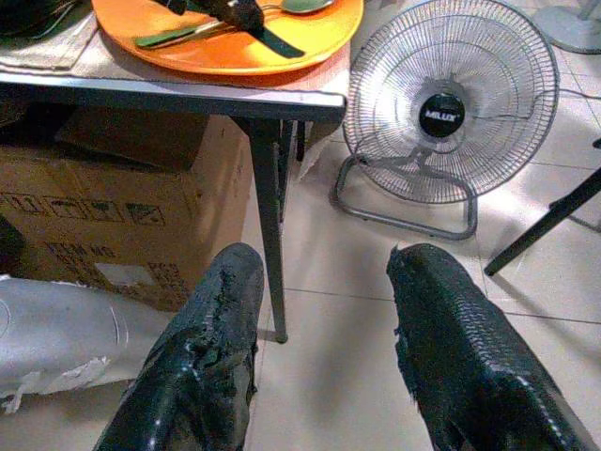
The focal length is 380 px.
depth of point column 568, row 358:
85.2 centimetres.
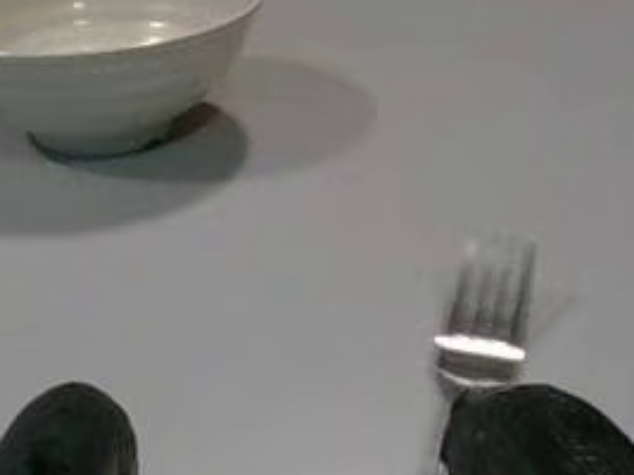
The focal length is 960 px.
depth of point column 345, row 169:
40.7 centimetres.
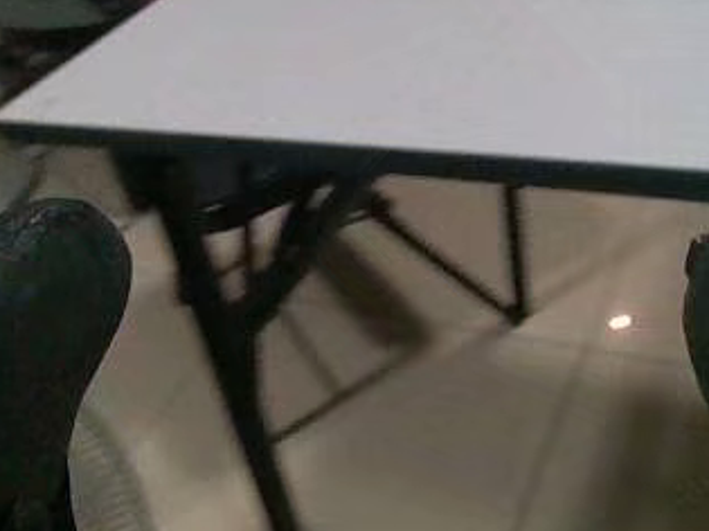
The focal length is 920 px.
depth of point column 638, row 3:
46.0 centimetres.
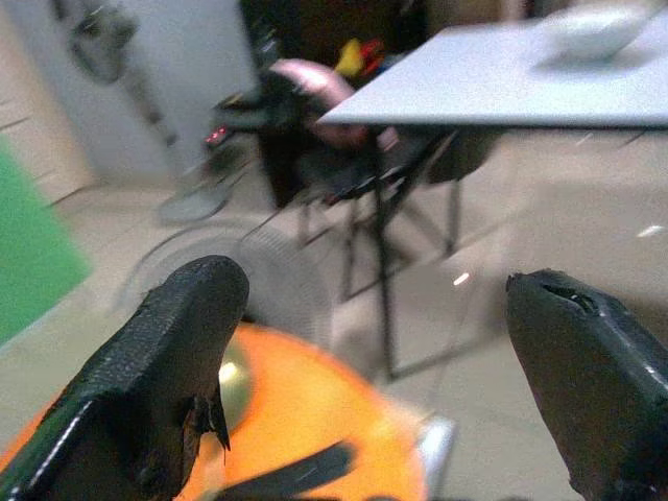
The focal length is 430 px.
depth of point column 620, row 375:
6.4 centimetres.
